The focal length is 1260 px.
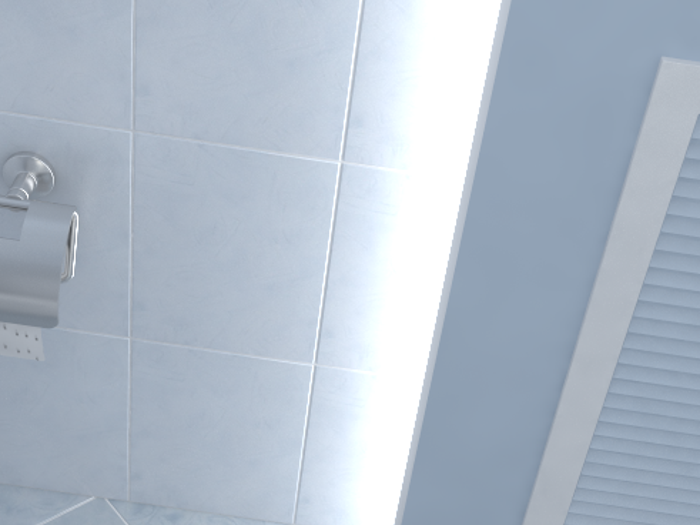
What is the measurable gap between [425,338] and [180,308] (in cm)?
33

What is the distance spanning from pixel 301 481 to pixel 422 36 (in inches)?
29.6

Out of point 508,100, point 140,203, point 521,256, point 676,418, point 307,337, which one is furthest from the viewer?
point 307,337

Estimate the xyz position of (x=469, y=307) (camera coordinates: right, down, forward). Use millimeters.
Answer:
(132, 49, 1389)

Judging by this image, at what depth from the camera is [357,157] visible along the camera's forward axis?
152 cm

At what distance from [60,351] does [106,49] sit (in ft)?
1.60

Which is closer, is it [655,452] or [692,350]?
[692,350]

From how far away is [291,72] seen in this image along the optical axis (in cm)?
146

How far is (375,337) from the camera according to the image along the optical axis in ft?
5.54

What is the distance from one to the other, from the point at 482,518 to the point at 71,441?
2.09ft

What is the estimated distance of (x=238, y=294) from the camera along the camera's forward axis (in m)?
1.67

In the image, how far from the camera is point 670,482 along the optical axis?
59.8 inches

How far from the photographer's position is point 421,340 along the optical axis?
1686 mm

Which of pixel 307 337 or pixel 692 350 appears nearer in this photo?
pixel 692 350

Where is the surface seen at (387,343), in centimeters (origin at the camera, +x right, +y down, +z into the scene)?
(5, 11, 169)

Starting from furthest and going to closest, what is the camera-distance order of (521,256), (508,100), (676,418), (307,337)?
1. (307,337)
2. (676,418)
3. (521,256)
4. (508,100)

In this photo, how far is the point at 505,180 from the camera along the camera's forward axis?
1.28 meters

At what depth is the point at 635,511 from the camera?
156 centimetres

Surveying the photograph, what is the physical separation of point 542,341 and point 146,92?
1.79 feet

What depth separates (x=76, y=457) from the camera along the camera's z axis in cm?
188

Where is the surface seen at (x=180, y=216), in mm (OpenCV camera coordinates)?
(-213, -58, 1597)

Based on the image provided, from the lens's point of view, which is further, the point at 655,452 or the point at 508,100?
the point at 655,452

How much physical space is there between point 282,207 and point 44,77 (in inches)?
12.7
